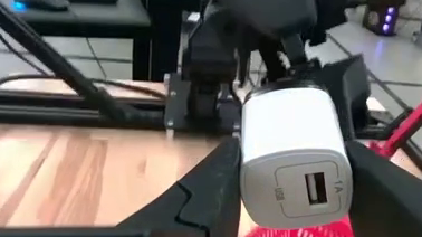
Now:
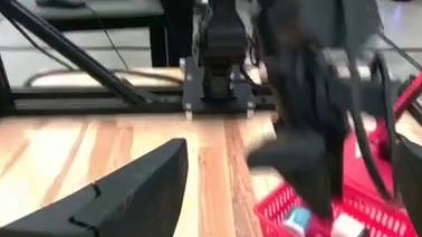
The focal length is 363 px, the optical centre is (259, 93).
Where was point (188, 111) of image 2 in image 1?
[169, 128]
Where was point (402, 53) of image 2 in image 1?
[383, 85]
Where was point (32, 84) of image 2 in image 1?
[0, 87]
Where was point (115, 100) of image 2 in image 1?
[91, 111]
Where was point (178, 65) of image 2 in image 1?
[161, 80]
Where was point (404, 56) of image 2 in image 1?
[384, 89]
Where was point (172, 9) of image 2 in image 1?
[159, 21]
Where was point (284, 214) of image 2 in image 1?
out of view
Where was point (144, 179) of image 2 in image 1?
on the gripper
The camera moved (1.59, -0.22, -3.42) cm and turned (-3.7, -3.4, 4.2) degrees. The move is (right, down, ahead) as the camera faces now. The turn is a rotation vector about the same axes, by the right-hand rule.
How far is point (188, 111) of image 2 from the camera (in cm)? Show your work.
Match in image 1: (169, 128)
Lens distortion: small
Without the rotation = (169, 128) rotated by (3.7, 3.4, -4.2) degrees = (194, 110)
Disparity in x = 194 - 188 = 6 px, too small to triangulate
Estimated depth ≈ 62.0 cm
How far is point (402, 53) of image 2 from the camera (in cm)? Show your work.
Match in image 1: (383, 85)
Lens distortion: small
Without the rotation = (383, 85) rotated by (3.7, 3.4, -4.2) degrees = (406, 51)
Disparity in x = 406 - 402 = 4 px, too small to triangulate
Estimated depth ≈ 327.2 cm
